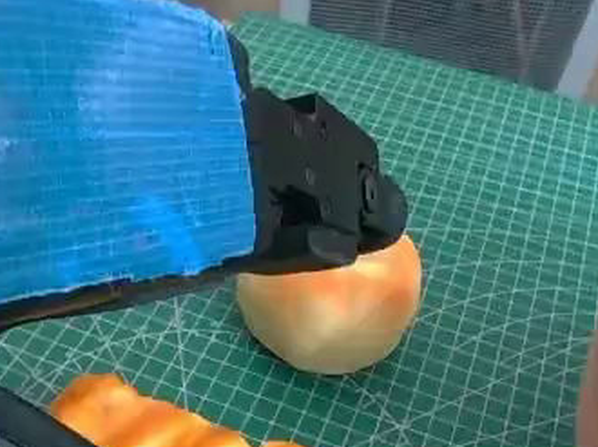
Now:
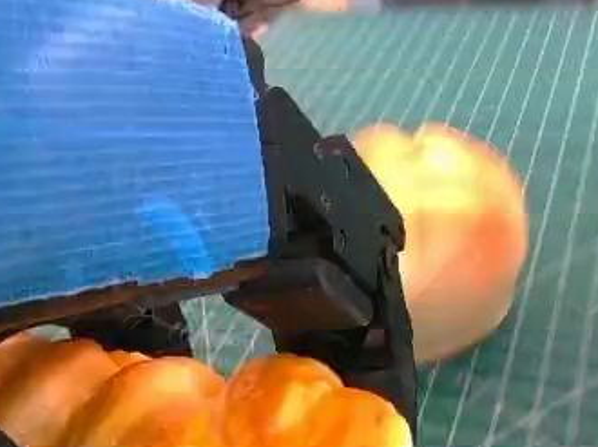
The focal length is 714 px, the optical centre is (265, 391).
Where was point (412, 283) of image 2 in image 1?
[342, 328]
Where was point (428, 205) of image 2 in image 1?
[358, 270]
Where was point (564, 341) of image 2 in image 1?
[430, 374]
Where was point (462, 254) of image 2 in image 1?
[376, 312]
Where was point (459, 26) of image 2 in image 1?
[392, 76]
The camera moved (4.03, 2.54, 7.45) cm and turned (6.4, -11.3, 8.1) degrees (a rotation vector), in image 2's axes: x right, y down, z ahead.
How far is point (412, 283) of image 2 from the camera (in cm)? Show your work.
In image 1: (342, 328)
Lens distortion: small
With the camera's turn undone = (342, 328) rotated by (-6.4, 11.3, -8.1) degrees = (484, 386)
Shift in y = 386 - 283 = 103 px
Pixels from centre = 386 - 391 = -5 px
Depth = (focal length * move down - pixels from centre * move ahead) / shift = (714 * 2.54 - (-5) * 7.45) / 103 = (1813.56 - (-37.25)) / 103 = 1850.81 / 103 = 18.0 cm
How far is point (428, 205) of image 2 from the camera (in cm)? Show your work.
In image 1: (358, 270)
Lens distortion: small
With the camera's turn undone = (358, 270) rotated by (-6.4, 11.3, -8.1) degrees = (491, 325)
Shift in y = 325 - 205 = 120 px
Pixels from centre = 325 - 391 = -66 px
Depth = (focal length * move down - pixels from centre * move ahead) / shift = (714 * 2.54 - (-66) * 7.45) / 120 = (1813.56 - (-491.7)) / 120 = 2305.26 / 120 = 19.2 cm
